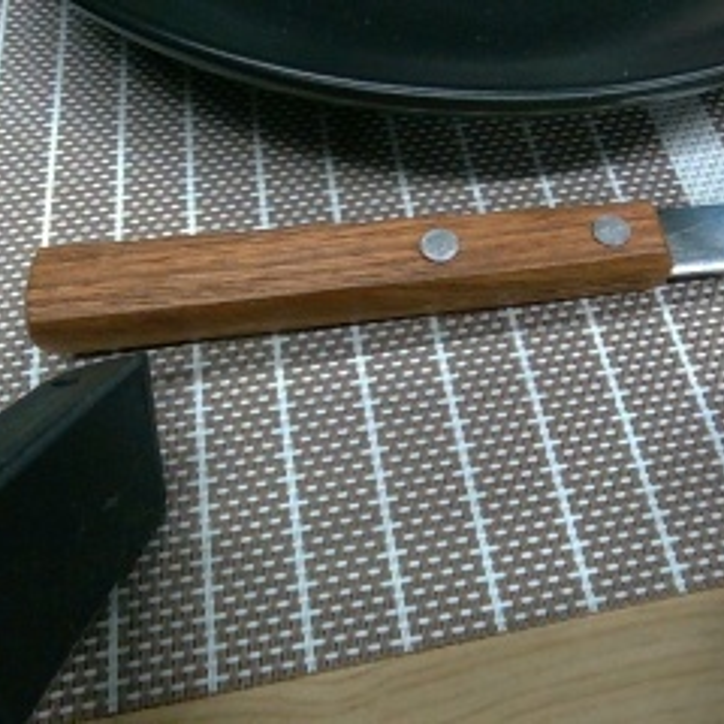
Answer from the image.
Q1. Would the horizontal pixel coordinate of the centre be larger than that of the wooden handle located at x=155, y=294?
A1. Yes

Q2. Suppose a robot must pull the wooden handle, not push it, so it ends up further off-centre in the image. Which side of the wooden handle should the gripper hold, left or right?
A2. Left

